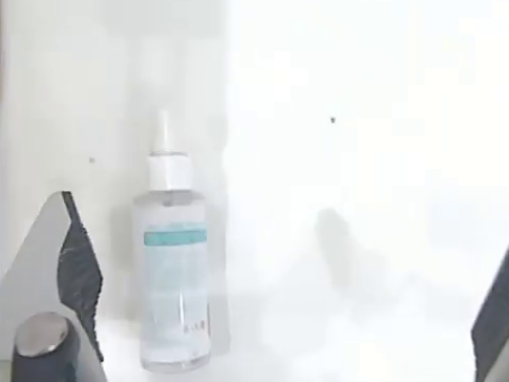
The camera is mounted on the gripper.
1. With the gripper opened to 6 cm, will the small spray bottle near 172,212 fit between the fingers? Return JSON.
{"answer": true}
2. What size is the small spray bottle near 172,212 along its longest edge? In centimeters, please. Return JSON.
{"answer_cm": 14.5}
3. Need depth of the small spray bottle near 172,212 from the camera. In centimeters, please. Return JSON.
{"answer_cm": 27.6}
